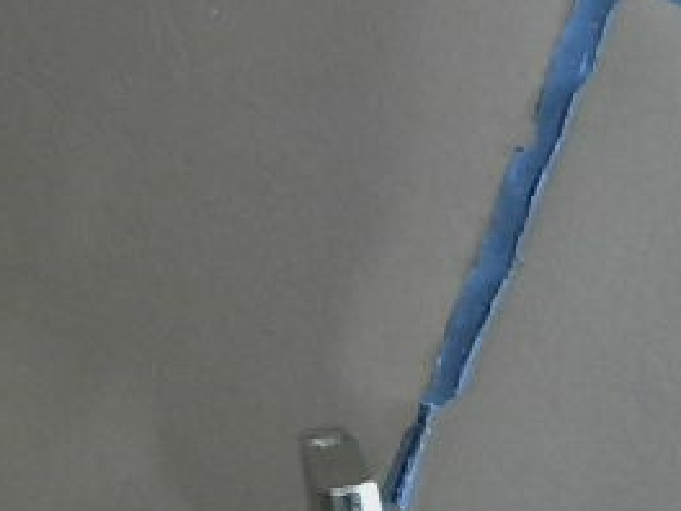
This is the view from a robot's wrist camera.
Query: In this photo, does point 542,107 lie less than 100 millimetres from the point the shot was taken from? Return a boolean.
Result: false
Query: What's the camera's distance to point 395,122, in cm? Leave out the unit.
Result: 25.2
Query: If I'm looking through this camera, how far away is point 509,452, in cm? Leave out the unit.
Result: 25.6
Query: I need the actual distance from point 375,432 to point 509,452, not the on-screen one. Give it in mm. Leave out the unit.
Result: 29
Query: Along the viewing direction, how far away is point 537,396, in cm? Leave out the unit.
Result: 25.7
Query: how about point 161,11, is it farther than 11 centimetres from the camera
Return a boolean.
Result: true
